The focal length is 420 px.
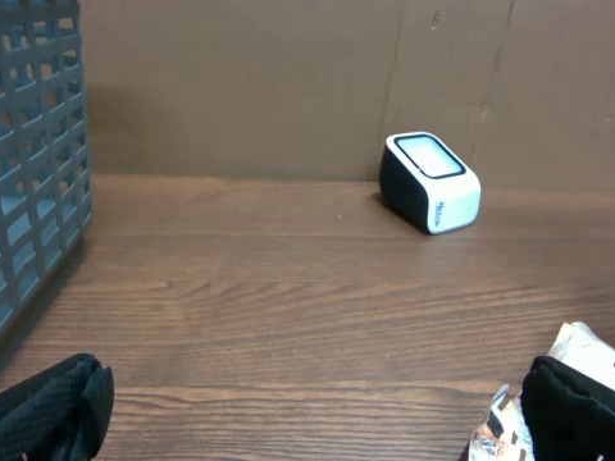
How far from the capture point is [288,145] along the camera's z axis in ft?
1.99

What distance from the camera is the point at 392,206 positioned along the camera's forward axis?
0.57m

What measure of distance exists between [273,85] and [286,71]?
0.03 meters

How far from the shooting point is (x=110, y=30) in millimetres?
520

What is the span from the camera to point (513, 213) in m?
0.58

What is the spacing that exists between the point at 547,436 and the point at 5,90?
0.31 metres

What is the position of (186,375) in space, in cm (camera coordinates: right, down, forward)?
(-8.8, 10.6, 30.0)

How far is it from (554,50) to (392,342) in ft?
1.57

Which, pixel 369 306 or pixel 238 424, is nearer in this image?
pixel 238 424

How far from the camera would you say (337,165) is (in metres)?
0.63

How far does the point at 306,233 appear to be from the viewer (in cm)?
49.0

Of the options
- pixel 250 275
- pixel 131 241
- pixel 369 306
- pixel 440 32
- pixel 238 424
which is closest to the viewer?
pixel 238 424

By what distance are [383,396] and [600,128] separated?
22.39 inches

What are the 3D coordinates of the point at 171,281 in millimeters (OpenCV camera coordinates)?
(-130, 48, 395)

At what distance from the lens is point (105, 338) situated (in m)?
0.33

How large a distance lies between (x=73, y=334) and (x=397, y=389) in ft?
0.84

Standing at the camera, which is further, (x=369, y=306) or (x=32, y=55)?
(x=369, y=306)

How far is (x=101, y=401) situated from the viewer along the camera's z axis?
0.09 m

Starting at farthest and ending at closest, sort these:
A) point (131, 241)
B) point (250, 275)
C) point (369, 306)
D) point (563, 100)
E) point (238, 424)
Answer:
point (563, 100) > point (131, 241) > point (250, 275) > point (369, 306) > point (238, 424)

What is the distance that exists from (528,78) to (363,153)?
0.25 m

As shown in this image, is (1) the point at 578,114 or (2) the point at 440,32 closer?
(2) the point at 440,32

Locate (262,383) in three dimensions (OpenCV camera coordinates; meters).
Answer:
(-0.033, 0.111, 0.300)

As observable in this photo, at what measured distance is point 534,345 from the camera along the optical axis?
35.5 centimetres
